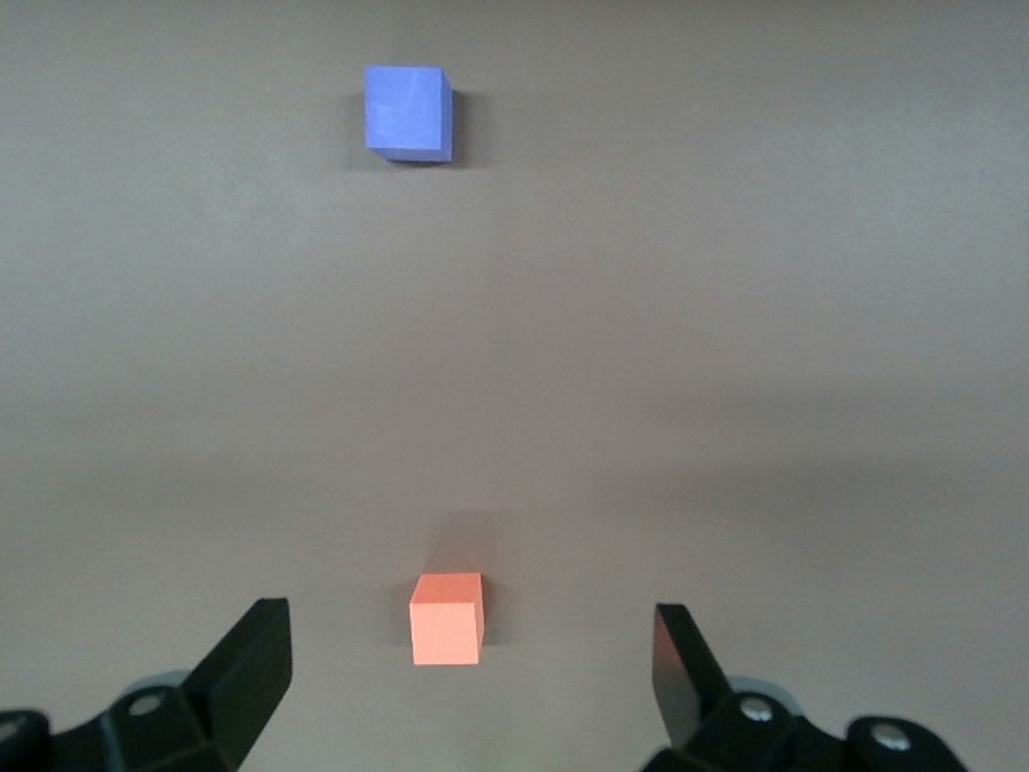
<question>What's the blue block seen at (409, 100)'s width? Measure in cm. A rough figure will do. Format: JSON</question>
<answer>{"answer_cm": 7}</answer>
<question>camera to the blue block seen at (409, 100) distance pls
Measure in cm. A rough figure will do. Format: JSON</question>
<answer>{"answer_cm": 48}</answer>
